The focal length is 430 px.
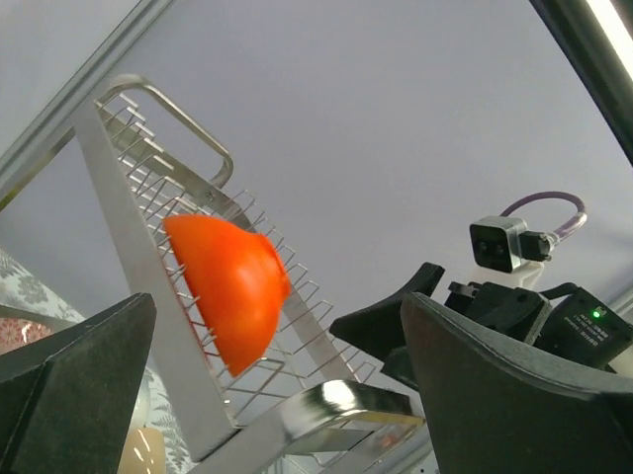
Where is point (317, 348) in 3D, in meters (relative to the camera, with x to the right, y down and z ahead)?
(0.001, 0.115, 0.439)

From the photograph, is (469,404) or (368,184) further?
(368,184)

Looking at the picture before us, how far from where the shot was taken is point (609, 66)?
239.0cm

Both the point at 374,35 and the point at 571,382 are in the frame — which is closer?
the point at 571,382

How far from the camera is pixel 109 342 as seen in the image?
0.105 m

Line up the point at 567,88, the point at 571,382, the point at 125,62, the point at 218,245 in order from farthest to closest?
the point at 567,88 > the point at 125,62 > the point at 218,245 > the point at 571,382

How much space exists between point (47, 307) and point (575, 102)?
1000 millimetres

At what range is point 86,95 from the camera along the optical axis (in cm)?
68.9

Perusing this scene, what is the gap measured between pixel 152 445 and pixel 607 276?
3.084 feet

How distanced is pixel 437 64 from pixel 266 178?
0.359 metres

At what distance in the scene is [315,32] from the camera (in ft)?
2.350

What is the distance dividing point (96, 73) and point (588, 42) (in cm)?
257.8

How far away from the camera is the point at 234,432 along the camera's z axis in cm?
20.5

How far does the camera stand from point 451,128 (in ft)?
2.605

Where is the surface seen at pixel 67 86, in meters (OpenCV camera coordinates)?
(-0.412, -0.250, 0.673)

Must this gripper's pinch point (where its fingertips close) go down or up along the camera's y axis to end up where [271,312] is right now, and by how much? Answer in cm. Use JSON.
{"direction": "down", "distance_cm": 2.6}

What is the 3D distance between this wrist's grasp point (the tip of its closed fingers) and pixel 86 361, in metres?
0.069

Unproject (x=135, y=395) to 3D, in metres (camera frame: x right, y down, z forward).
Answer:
(-0.055, 0.048, 0.125)

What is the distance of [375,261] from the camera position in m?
0.853

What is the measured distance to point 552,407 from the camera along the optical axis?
0.226 feet

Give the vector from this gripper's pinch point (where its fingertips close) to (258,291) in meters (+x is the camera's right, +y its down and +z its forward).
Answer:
(-0.022, 0.012, 0.104)

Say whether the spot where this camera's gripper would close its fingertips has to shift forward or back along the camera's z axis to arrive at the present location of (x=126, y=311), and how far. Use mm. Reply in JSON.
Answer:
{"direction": "back", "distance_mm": 31}

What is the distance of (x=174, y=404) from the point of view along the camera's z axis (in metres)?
0.220

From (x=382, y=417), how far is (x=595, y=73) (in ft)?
9.354

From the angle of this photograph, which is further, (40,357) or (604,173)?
(604,173)

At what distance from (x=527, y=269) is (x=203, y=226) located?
10.28 inches

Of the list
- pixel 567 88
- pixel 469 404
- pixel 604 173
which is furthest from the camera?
pixel 604 173
